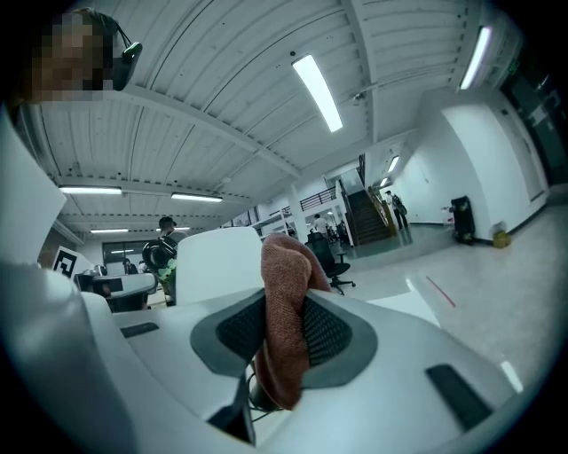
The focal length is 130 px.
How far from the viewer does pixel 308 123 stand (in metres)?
1.955

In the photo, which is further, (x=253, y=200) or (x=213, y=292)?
(x=253, y=200)

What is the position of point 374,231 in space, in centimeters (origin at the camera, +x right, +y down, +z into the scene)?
(300.5, 28.3, 405.3)

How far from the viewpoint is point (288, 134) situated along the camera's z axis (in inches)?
83.85

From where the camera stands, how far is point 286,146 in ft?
8.050

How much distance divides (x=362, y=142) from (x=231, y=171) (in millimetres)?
3083

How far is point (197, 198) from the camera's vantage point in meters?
2.617

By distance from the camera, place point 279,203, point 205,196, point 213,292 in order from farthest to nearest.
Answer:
point 279,203
point 205,196
point 213,292

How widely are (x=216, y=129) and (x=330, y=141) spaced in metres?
2.214

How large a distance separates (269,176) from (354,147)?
88.27 inches

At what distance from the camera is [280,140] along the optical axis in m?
2.233

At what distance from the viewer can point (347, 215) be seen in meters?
4.446

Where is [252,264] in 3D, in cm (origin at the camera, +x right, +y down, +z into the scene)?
(-4.7, 5.9, 18.4)

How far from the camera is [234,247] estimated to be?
18.3 cm

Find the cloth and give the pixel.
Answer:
[286,310]

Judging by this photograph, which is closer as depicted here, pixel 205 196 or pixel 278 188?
pixel 205 196

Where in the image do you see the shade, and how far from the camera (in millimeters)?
(216,262), 164 millimeters

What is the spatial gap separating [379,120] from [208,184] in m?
4.021

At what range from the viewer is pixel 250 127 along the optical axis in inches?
70.18
